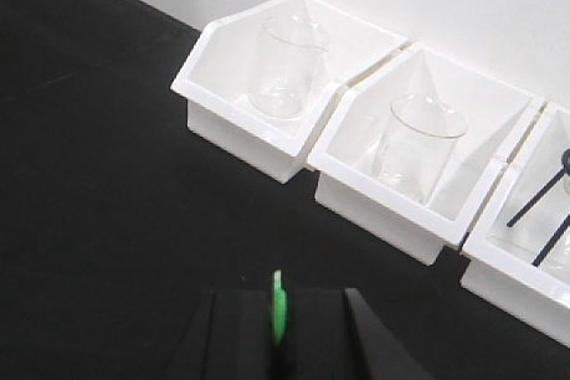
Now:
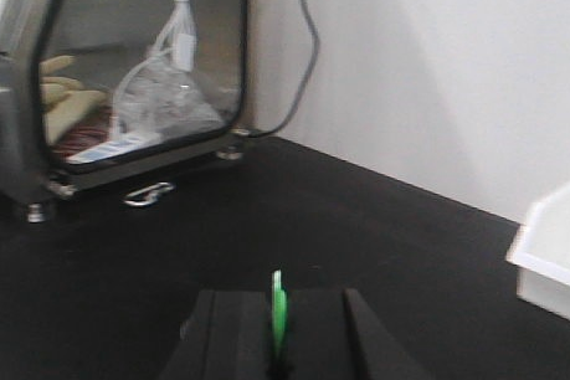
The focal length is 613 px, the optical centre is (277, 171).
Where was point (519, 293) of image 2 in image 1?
[189, 125]
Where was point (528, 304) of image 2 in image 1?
[199, 138]
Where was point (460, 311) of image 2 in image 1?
[112, 143]
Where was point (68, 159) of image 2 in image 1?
out of view
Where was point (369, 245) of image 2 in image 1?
[37, 62]
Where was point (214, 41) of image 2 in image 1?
out of view
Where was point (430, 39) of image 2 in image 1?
out of view
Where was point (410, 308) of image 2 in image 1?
[51, 139]
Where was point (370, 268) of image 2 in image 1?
[23, 90]
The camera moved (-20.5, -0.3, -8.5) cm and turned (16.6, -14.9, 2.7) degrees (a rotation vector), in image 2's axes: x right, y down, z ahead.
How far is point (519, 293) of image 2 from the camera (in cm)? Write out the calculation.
Same point in image 1: (189, 125)
Lens distortion: small
With the camera's turn undone = (189, 125) rotated by (-16.6, 14.9, -2.7) degrees = (352, 306)
Disparity in x = 352 − 519 = -167 px
Pixels from centre = 352 − 277 = 75 px
Depth = (focal length × move right − pixels from centre × move ahead) / disparity = (613 × (-20.5) − 75 × (-8.5)) / (-167) = (-12566.5 − (-637.5)) / (-167) = -11929 / (-167) = 71.4 cm
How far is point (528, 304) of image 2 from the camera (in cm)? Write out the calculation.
Same point in image 1: (199, 138)
Lens distortion: small
With the camera's turn undone = (199, 138) rotated by (-16.6, 14.9, -2.7) degrees = (363, 319)
Disparity in x = 363 − 528 = -165 px
Pixels from centre = 363 − 277 = 86 px
Depth = (focal length × move right − pixels from centre × move ahead) / disparity = (613 × (-20.5) − 86 × (-8.5)) / (-165) = (-12566.5 − (-731)) / (-165) = -11835.5 / (-165) = 71.7 cm
